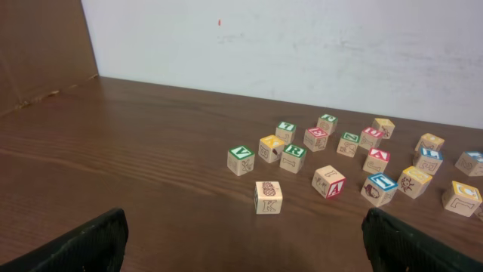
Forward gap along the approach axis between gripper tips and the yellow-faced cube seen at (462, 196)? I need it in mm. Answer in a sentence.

Depth-wise, along the approach, the yellow-faced cube seen at (462, 196) lies in front of the fingers by 181 mm.

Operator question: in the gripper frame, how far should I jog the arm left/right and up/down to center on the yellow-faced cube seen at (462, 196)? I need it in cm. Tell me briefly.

You'd move 28.8 cm to the right and 13.9 cm down.

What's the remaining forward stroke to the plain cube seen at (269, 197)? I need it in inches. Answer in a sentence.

The forward offset of the plain cube seen at (269, 197) from the gripper's fingertips along the gripper's axis is 6.3 in.

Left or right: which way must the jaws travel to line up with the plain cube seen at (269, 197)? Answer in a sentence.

To center on the plain cube seen at (269, 197), the arm must translate right.

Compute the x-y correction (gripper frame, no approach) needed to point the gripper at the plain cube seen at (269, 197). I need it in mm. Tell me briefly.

You'd move 32 mm to the right and 123 mm down.

